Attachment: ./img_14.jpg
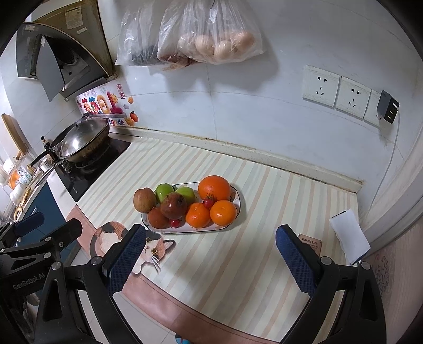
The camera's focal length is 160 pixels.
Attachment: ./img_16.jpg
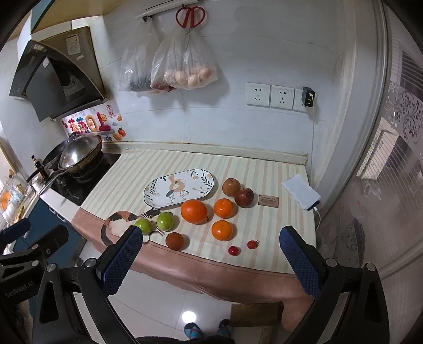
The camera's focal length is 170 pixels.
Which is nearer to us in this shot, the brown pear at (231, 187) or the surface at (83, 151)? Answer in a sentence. It looks like the brown pear at (231, 187) is nearer.
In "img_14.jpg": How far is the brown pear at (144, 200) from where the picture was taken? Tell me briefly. Estimated at 15.7 inches.
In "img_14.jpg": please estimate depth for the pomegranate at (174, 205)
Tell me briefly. Looks like 14.5 inches.
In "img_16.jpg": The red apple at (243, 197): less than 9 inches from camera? no
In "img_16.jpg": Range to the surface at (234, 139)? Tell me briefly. Depth: 28.8 inches.
